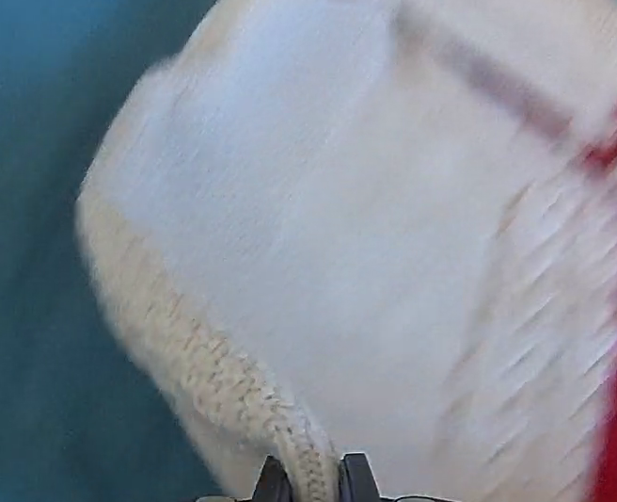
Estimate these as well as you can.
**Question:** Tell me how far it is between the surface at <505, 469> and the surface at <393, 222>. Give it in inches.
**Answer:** 5.4

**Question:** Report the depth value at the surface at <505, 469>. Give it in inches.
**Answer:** 13.0

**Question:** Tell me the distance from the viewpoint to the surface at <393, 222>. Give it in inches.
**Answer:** 13.3

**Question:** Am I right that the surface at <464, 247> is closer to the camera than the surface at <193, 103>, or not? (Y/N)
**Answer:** N

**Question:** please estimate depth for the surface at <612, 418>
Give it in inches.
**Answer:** 15.1

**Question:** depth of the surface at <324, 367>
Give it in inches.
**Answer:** 11.8

